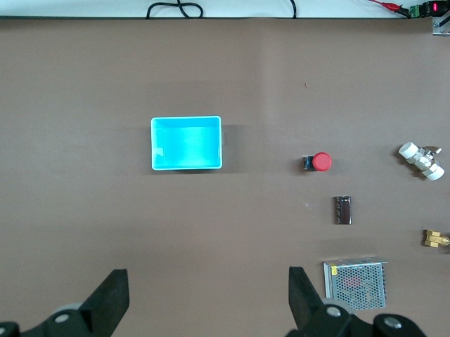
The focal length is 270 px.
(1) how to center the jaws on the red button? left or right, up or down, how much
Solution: Correction is 7.9 in to the right and 1.9 in up.
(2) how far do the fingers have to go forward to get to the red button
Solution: Around 15.2 in forward.
